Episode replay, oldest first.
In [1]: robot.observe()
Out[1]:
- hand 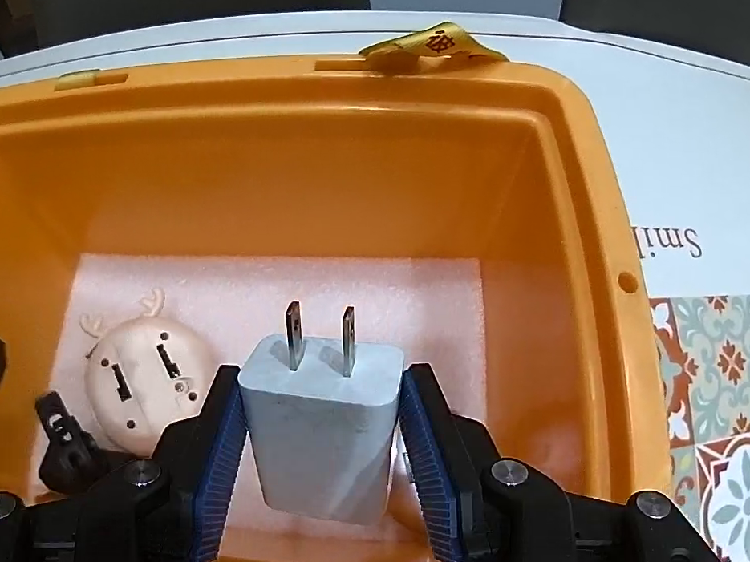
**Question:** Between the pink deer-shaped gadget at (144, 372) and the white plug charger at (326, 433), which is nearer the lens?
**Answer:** The white plug charger.

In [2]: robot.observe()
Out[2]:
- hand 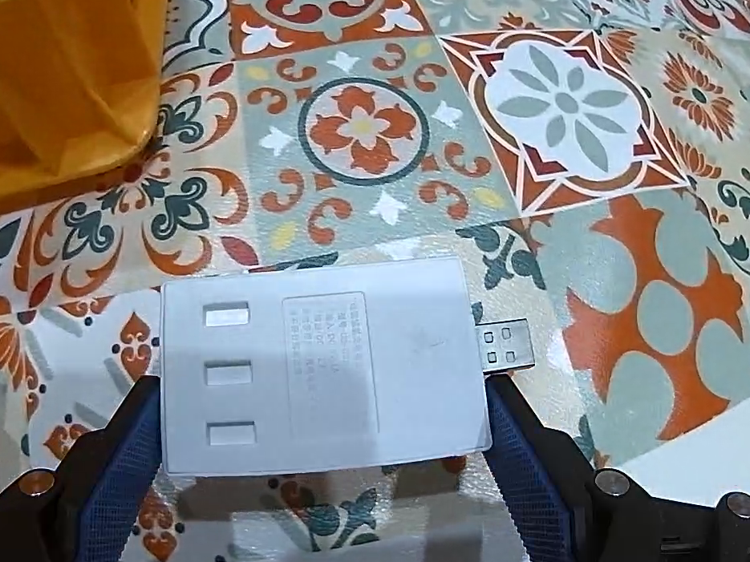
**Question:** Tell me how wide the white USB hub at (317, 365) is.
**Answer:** 46 mm.

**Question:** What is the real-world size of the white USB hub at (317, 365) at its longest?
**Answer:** 75 mm.

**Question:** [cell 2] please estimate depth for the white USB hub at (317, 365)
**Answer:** 109 mm.

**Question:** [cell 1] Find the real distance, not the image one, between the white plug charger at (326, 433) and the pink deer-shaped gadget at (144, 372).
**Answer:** 151 mm.

